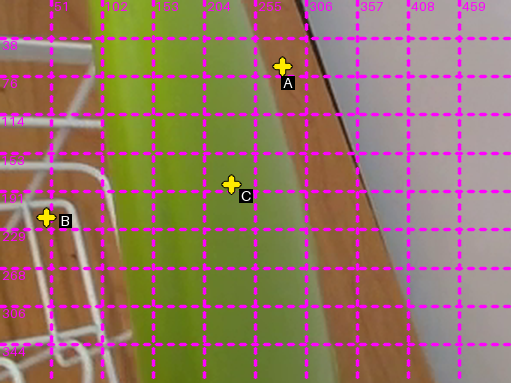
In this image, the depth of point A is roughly forty-nine centimetres.
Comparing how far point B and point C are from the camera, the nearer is point C.
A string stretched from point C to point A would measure forty-four centimetres.
